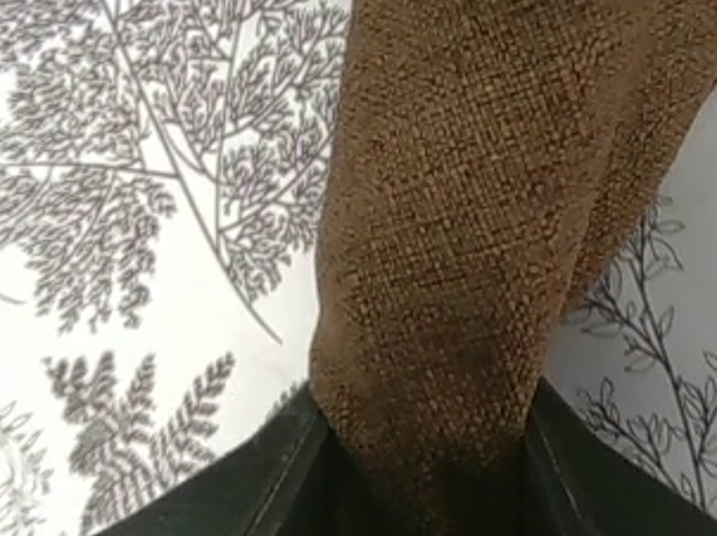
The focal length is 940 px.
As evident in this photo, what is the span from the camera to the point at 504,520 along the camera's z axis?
0.110 metres

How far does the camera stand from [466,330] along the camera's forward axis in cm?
10.8

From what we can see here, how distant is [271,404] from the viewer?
0.179 metres

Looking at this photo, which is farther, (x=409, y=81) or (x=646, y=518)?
(x=409, y=81)

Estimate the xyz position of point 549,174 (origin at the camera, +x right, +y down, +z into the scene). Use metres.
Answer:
(0.022, -0.011, 0.104)

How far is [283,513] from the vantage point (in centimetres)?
8.7

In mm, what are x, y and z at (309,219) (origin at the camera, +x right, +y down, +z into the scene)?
(-9, -9, 172)

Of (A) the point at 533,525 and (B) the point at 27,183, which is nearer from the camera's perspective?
(A) the point at 533,525

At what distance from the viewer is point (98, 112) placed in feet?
0.655

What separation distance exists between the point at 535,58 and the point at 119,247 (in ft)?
0.395

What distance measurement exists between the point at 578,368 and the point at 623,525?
0.215 ft

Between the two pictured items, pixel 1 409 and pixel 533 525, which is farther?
pixel 1 409

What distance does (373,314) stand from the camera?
0.367 ft

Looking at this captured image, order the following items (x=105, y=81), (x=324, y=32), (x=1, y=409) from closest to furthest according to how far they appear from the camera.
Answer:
(x=324, y=32)
(x=105, y=81)
(x=1, y=409)

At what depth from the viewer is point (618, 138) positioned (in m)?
0.116

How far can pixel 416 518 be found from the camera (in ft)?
0.368

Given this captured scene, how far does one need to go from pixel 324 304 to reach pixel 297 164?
57 mm

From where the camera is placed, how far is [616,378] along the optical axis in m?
0.142

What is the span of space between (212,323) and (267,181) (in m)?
0.031

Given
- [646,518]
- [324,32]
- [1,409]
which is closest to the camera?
[646,518]

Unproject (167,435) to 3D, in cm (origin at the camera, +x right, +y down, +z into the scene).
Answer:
(-3.9, 3.4, 19.5)
